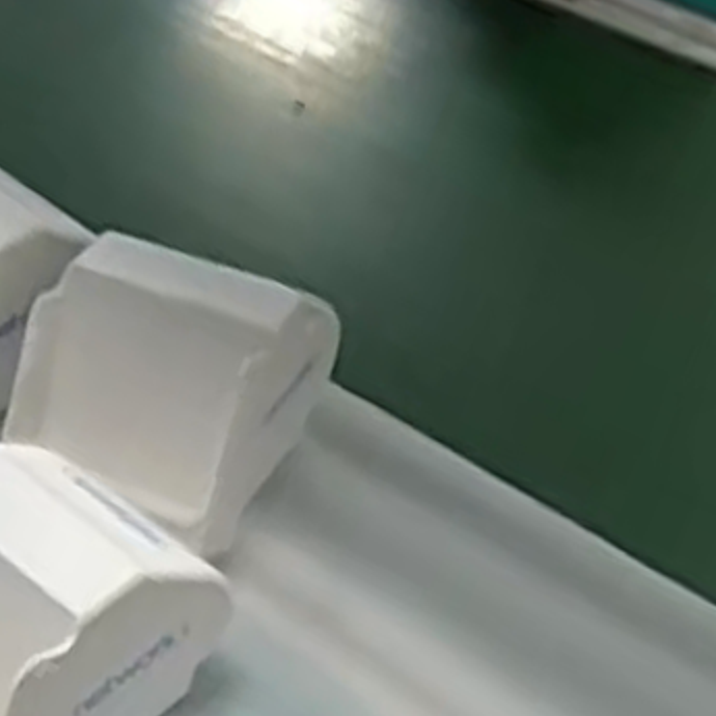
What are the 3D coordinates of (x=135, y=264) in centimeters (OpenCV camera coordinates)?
(-8.4, -3.5, 59.6)

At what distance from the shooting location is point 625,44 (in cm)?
91.4

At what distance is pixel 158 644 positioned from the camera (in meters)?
0.506

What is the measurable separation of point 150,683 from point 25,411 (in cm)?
13.6

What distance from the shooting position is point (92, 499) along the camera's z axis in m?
0.530

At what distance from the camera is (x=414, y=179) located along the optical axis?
94.8cm

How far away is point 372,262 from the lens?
0.952 metres

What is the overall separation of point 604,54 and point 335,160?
0.164 metres

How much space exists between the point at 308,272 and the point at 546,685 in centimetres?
43.5

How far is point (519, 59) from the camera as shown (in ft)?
3.036

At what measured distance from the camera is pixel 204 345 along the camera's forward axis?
0.575 metres

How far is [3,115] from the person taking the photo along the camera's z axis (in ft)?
3.400

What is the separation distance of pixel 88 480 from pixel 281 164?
436 mm

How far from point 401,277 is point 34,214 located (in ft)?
1.144

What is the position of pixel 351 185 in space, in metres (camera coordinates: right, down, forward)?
(-0.004, -0.101, 0.946)

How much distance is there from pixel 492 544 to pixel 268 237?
391 millimetres

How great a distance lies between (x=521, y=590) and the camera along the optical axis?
58.9cm

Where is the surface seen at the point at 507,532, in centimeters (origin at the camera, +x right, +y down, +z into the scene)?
(5.7, 6.7, 60.7)
